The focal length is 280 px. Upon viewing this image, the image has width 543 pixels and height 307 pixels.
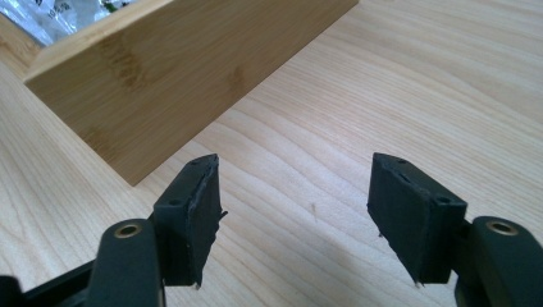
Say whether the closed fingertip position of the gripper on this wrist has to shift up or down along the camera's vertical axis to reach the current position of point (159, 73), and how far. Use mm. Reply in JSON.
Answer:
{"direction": "up", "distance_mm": 43}

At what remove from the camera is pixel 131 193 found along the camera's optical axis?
0.484ft

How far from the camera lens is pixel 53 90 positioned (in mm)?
96

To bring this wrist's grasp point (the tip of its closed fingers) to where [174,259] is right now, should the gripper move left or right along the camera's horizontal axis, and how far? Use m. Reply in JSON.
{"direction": "left", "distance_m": 0.032}

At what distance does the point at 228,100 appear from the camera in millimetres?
172

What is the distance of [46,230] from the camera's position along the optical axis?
13.9cm

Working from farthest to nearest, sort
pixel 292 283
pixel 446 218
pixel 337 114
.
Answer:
pixel 337 114 → pixel 292 283 → pixel 446 218

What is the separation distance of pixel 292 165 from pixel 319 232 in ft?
0.125

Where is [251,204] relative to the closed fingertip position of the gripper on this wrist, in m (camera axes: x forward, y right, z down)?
(0.027, -0.018, 0.019)

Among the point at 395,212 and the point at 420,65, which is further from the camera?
the point at 420,65

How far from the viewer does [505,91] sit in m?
0.169

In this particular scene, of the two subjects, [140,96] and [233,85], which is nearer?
[140,96]

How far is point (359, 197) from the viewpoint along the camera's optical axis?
13.8cm

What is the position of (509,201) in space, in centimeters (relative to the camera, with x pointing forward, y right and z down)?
(13.1, 11.3, 2.3)

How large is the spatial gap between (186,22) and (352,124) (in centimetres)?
10.3

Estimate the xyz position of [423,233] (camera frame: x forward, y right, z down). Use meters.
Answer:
(0.068, 0.037, 0.020)

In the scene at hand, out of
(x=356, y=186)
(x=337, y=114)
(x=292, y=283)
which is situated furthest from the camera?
(x=337, y=114)

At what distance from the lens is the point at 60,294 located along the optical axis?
0.057 metres

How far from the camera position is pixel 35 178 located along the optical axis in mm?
157

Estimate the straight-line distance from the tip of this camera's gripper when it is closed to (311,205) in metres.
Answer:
0.033

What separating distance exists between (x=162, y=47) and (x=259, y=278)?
10.8 centimetres

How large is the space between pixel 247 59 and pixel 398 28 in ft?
0.415

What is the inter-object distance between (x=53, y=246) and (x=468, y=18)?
0.308 metres

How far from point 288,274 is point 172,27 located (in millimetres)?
117

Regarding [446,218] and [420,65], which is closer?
[446,218]

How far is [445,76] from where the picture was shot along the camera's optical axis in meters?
0.180

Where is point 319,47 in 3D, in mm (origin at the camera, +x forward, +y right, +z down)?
(205, 36, -78)
